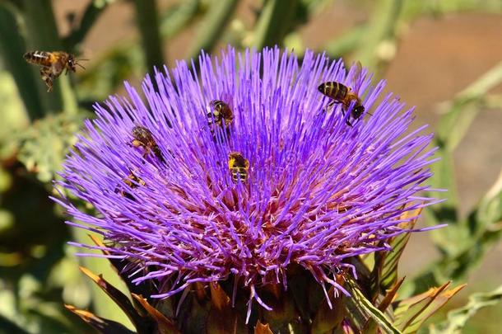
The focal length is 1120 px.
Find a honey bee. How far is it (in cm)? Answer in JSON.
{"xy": [345, 96], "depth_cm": 29.5}
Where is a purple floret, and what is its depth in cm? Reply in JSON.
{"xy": [285, 180], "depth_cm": 28.5}
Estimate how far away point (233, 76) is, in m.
0.31
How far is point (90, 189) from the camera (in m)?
0.29
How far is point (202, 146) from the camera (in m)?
0.30
